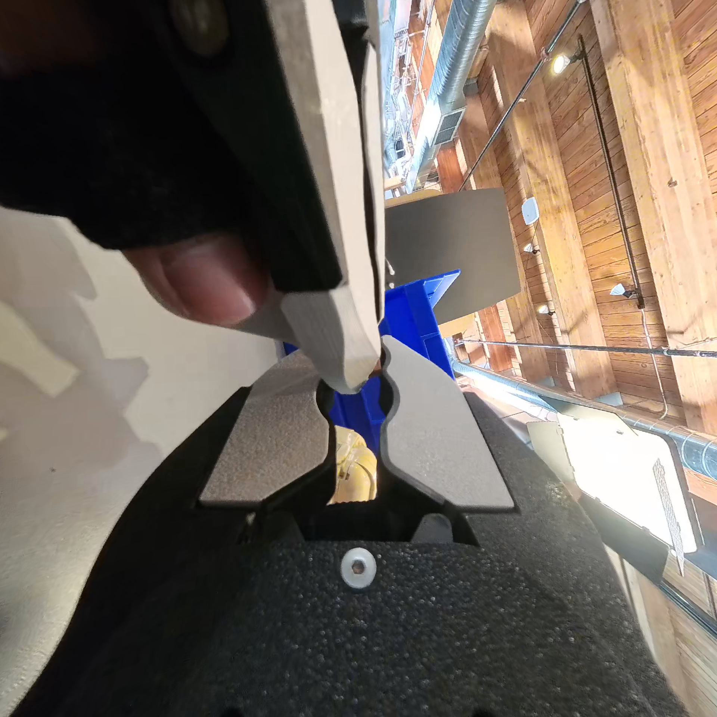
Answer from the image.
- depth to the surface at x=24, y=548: 0.079 metres
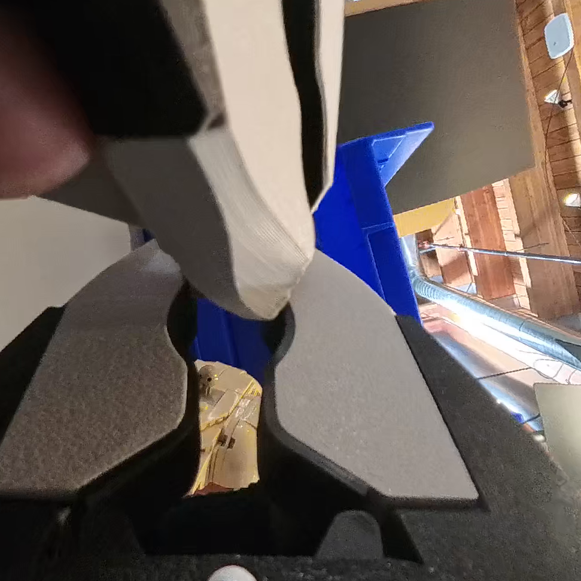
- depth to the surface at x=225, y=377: 0.243 metres
